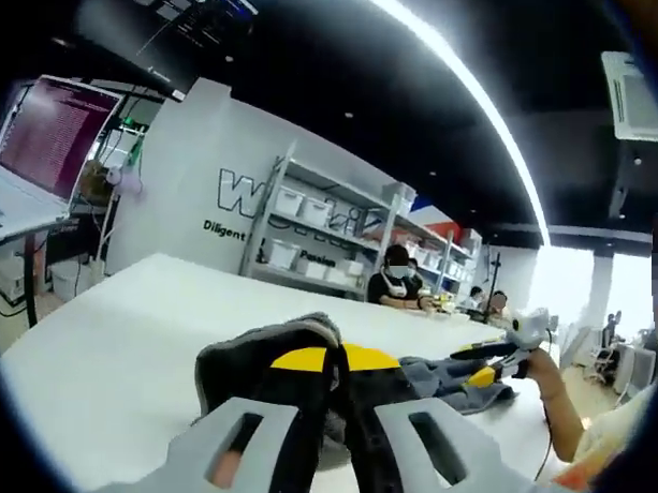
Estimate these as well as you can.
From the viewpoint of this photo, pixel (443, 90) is 1.71 m away.
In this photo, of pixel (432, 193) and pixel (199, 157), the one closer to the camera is pixel (199, 157).
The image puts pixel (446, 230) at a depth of 4.71 m.
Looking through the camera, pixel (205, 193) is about 2.32 m away.
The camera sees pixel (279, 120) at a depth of 2.66 m.
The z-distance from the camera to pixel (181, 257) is 2.24 m.
